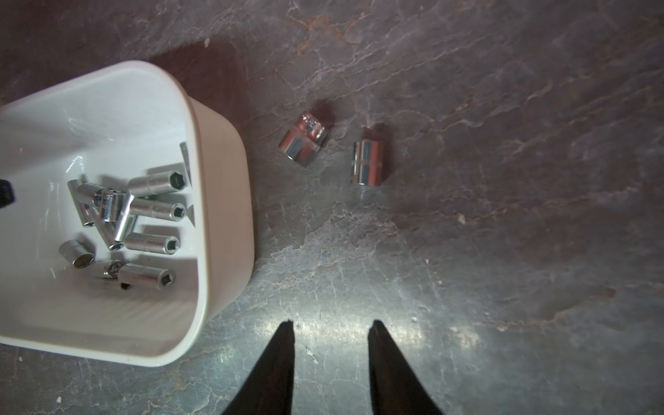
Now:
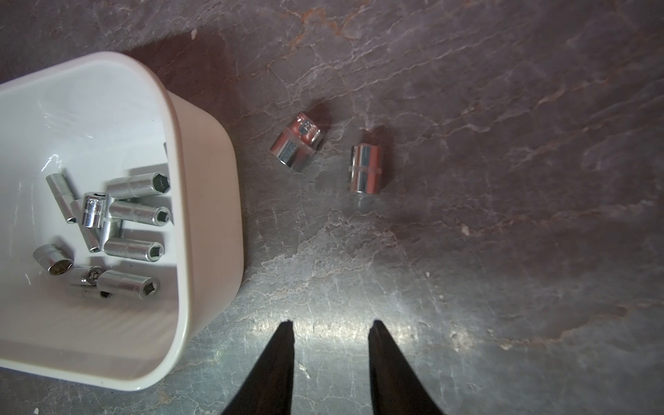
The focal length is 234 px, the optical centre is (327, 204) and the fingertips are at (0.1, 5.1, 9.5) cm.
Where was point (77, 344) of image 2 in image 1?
[101, 329]
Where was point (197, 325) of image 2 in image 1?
[213, 311]
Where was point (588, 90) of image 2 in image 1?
[574, 86]
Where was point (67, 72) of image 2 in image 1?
[96, 80]
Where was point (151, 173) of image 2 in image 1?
[168, 171]
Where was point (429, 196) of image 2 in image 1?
[427, 188]
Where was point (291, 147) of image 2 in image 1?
[297, 143]
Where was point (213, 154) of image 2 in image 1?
[227, 152]
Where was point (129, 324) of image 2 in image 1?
[148, 313]
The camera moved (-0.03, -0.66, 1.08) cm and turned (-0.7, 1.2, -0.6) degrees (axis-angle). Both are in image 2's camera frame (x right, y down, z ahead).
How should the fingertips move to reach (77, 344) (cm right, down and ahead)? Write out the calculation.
Same point in image 1: (101, 329)
Lens distortion: small
Without the rotation = (101, 329) rotated by (0.7, -1.2, 0.6) degrees = (92, 325)
Disparity in y = 325 − 344 = -19 px
Pixels from centre = 325 − 204 = 121 px
Depth = (focal length × move down − pixels from centre × move ahead) / disparity = (234 × (-0.66) − 121 × 1.08) / (-19) = (-154.44 − 130.68) / (-19) = -285.12 / (-19) = 15.0 cm
Right of the camera ≈ -16.1 cm
Down from the camera ≈ 8.4 cm
Offset = (right, down, depth) − fingertips = (-16.1, 8.4, 15.0) − (0.1, 5.1, 9.5) = (-16.2, 3.3, 5.5) cm
Would the fingertips close on that exact spot? no
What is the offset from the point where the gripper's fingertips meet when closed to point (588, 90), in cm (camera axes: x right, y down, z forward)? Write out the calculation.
Same point in image 1: (574, 86)
Lens distortion: small
Without the rotation = (574, 86) rotated by (0.7, -1.2, 0.6) degrees = (567, 88)
Disparity in x = 567 − 588 = -21 px
Pixels from centre = 567 − 327 = 240 px
Depth = (focal length × move right − pixels from centre × move ahead) / disparity = (234 × (-0.03) − 240 × 1.08) / (-21) = (-7.02 − 259.2) / (-21) = -266.22 / (-21) = 12.7 cm
Right of the camera ≈ 14.3 cm
Down from the camera ≈ -5.8 cm
Offset = (right, down, depth) − fingertips = (14.3, -5.8, 12.7) − (0.1, 5.1, 9.5) = (14.2, -10.9, 3.2) cm
Would the fingertips close on that exact spot? no
